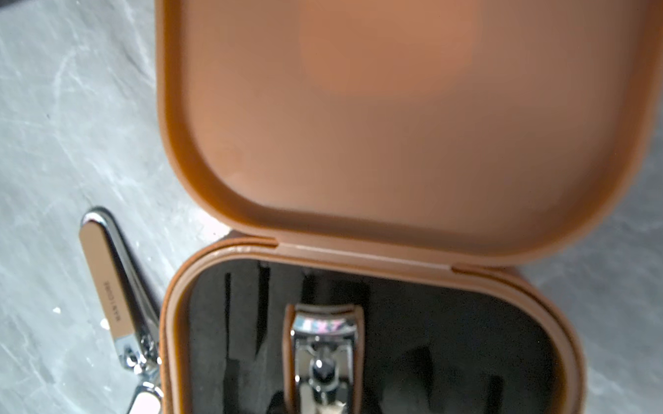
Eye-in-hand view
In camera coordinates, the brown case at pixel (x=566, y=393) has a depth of 0.093 m.
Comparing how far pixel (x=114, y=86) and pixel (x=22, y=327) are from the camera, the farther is pixel (x=22, y=327).
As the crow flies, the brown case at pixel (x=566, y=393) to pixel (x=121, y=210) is 0.142 m.
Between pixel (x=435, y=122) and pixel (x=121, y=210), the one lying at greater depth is pixel (x=121, y=210).
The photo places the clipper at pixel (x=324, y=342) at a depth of 0.080 m.
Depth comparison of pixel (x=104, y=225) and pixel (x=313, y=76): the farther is pixel (x=104, y=225).
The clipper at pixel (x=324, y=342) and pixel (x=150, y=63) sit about 0.086 m from each other.
